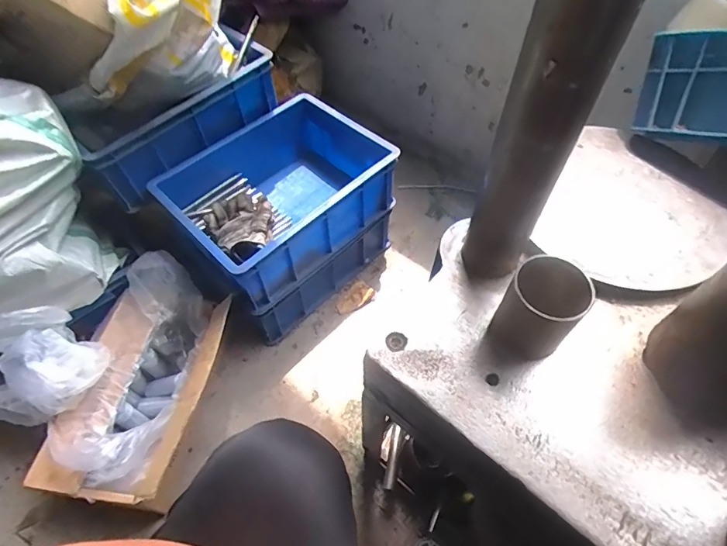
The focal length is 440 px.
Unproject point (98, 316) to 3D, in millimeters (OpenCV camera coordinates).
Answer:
(-540, 89, 893)

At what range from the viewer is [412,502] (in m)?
0.756

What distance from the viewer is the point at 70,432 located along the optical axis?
2.408 feet

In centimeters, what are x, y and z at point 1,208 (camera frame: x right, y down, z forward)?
(-55.0, -9.8, 66.6)

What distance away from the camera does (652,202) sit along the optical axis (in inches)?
21.00

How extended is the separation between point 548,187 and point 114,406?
2.519 feet

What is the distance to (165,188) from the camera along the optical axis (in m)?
0.852

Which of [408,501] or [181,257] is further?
[181,257]

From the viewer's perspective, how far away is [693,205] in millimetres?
529

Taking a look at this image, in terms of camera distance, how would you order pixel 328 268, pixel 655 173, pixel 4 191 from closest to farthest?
pixel 655 173, pixel 4 191, pixel 328 268

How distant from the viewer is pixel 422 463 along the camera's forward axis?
0.771 m

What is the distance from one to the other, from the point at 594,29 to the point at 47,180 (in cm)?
77.3

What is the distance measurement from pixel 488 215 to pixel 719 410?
27.3cm

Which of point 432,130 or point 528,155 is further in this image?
point 432,130

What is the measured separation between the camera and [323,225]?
815 millimetres

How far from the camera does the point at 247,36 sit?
0.881m

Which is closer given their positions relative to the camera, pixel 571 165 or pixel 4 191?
pixel 571 165

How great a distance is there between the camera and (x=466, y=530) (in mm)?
727

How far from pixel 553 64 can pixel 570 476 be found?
0.335 metres

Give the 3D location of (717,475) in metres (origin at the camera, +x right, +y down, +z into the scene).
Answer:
(0.307, 0.176, 0.380)

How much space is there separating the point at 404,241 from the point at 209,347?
20.99 inches

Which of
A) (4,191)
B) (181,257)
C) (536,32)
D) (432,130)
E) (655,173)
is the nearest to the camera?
(536,32)

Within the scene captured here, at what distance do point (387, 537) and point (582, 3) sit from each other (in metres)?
0.775
